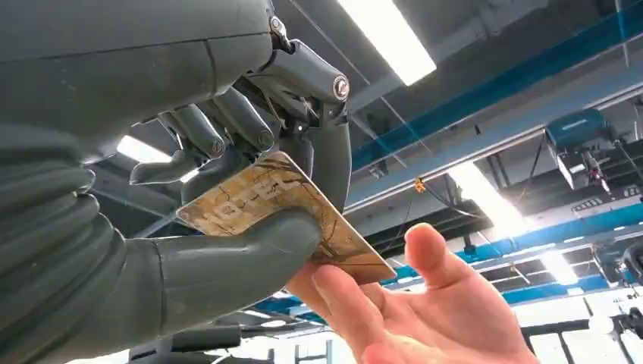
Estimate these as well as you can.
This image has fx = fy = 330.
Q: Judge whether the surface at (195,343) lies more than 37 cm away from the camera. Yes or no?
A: Yes
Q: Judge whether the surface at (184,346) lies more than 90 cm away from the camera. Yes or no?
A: No
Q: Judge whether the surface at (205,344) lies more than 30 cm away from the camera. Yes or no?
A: Yes
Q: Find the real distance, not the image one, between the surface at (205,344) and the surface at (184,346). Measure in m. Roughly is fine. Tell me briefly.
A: The distance from the surface at (205,344) to the surface at (184,346) is 0.03 m.
